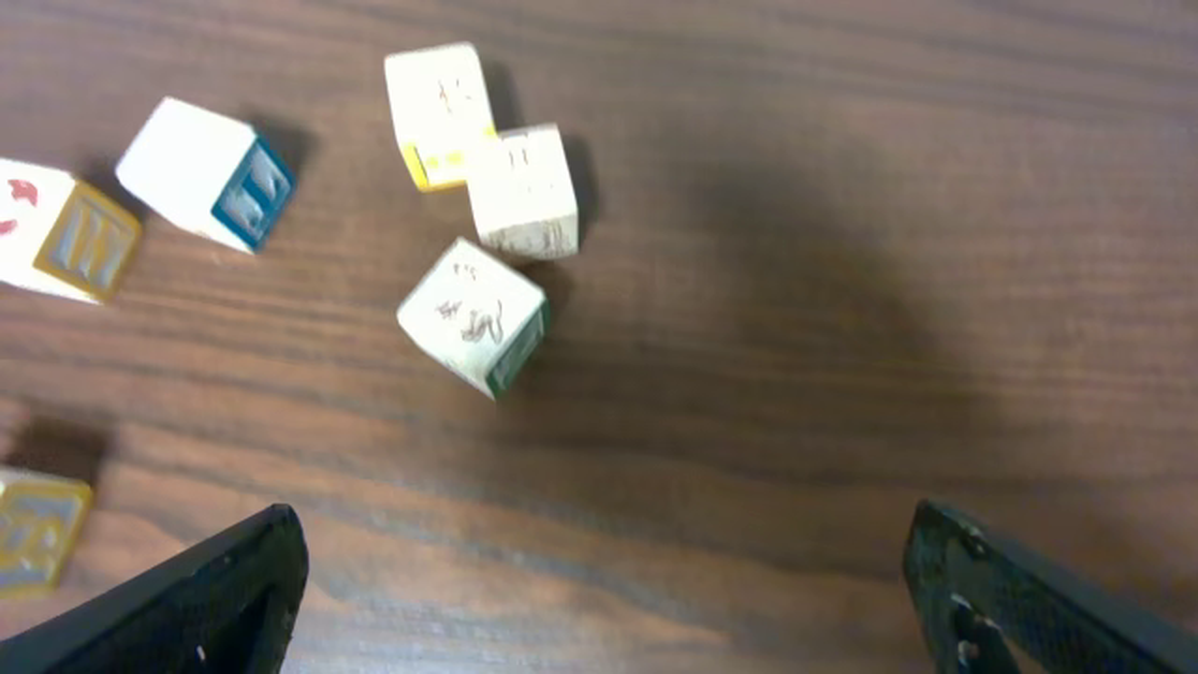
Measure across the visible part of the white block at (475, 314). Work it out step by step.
Real span ≈ 3.2 cm
Opposite edges: (443, 362), (508, 268)
Span in the image = √((508 − 443)² + (362 − 268)²) = 114 px
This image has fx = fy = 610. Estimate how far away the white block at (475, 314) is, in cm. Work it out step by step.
Depth = focal length × real span / span in the image = 610 × 3.2 / 114 = 17.1 cm
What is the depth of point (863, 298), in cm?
20.5
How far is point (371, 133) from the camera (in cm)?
21.6
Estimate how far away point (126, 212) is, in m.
0.194
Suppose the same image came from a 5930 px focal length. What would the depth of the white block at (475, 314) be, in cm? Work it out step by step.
Depth = focal length × real span / span in the image = 5930 × 3.2 / 114 = 166.5 cm
